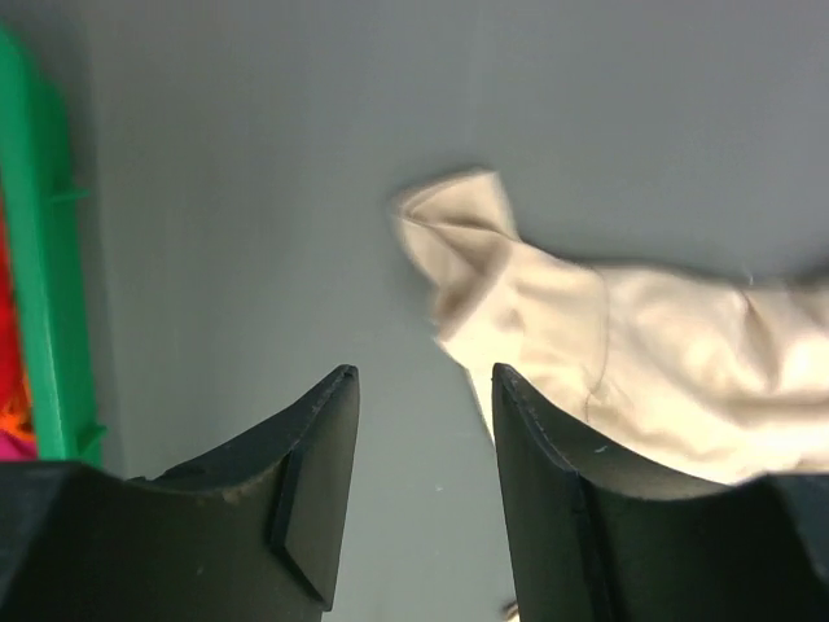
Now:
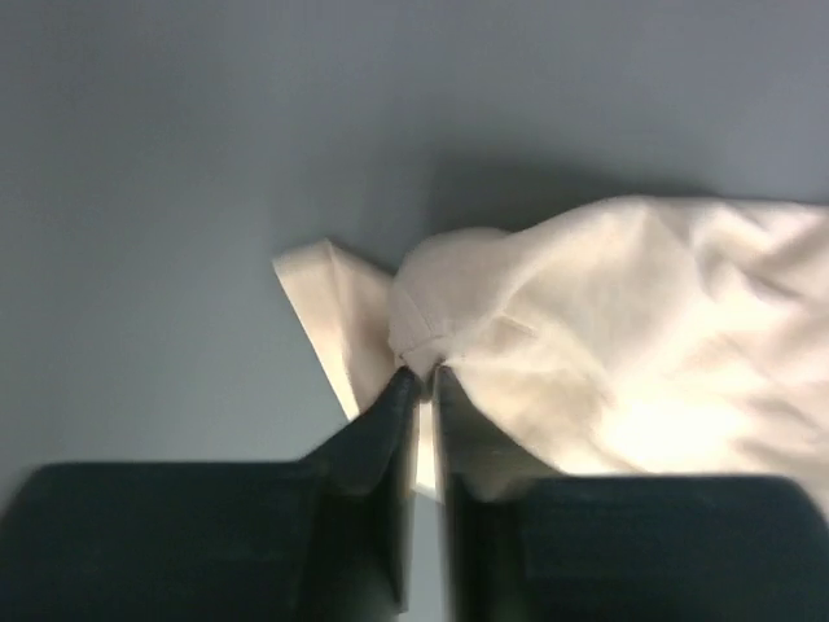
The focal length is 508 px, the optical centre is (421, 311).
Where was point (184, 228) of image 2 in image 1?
[310, 133]
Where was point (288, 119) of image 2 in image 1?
[381, 43]
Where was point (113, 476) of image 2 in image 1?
on the gripper
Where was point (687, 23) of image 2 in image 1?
out of view
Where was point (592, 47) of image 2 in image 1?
out of view
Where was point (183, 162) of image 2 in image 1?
[309, 80]
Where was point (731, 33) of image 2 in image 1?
out of view
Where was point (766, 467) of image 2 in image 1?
out of view
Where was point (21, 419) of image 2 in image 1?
[190, 299]
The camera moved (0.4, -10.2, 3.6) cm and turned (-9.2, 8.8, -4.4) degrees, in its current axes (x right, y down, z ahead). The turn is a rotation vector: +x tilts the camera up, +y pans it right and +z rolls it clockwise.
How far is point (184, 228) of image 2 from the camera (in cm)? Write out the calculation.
Match in image 1: (310, 133)
Lens distortion: small
Corrected for the turn = (310, 133) rotated by (9.2, -8.8, 4.4) degrees = (232, 11)
Shift in y = 11 - 228 = -217 px
Pixels from centre = 11 - 311 = -300 px
Depth = (focal length * move down - pixels from centre * move ahead) / shift = (508 * (-10.2) - (-300) * 3.6) / (-217) = (-5181.6 - (-1080)) / (-217) = -4101.6 / (-217) = 18.9 cm
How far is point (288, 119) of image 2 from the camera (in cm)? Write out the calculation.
Match in image 1: (381, 43)
Lens distortion: small
Corrected for the turn = (381, 43) rotated by (9.2, -8.8, 4.4) degrees = (319, -86)
Shift in y = -86 - 119 = -205 px
Pixels from centre = -86 - 311 = -397 px
Depth = (focal length * move down - pixels from centre * move ahead) / shift = (508 * (-10.2) - (-397) * 3.6) / (-205) = (-5181.6 - (-1429.2)) / (-205) = -3752.4 / (-205) = 18.3 cm
